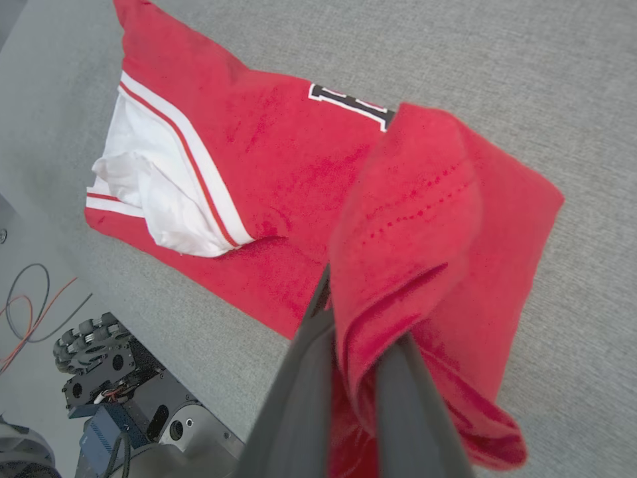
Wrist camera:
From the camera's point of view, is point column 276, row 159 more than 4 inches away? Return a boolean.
True
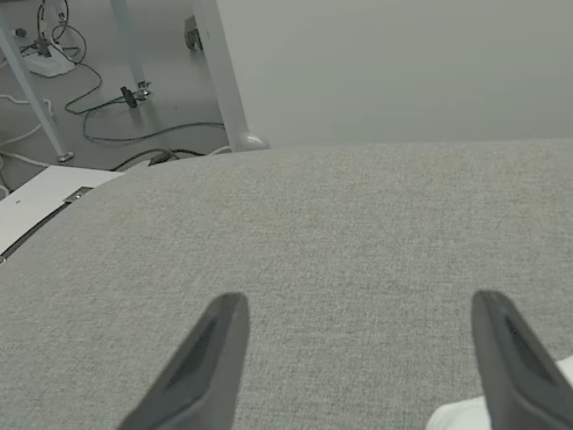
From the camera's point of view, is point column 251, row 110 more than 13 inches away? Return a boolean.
True
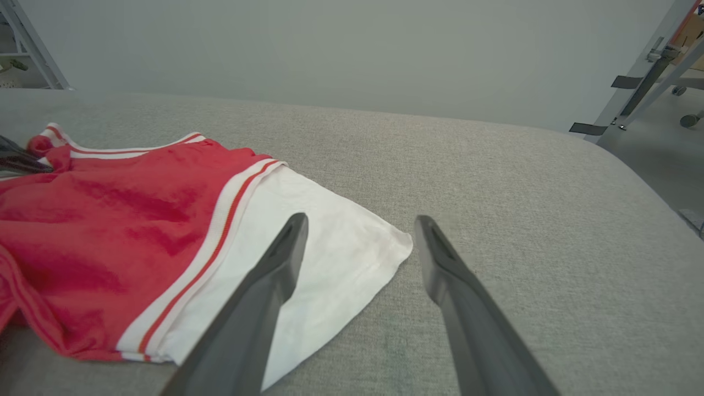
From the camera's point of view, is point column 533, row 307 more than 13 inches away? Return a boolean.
False
